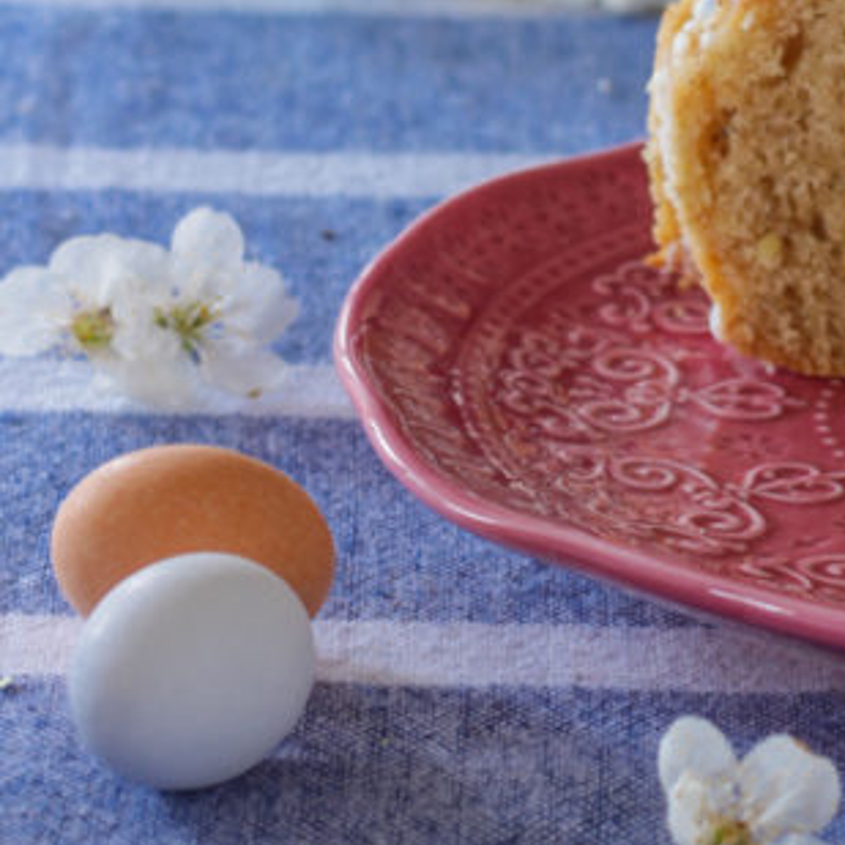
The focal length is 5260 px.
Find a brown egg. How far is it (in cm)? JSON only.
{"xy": [190, 520], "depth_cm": 70.8}
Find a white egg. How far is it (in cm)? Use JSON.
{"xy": [192, 671], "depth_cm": 67.5}
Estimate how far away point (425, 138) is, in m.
0.86
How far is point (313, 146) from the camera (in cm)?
85.6
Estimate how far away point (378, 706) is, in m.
0.70
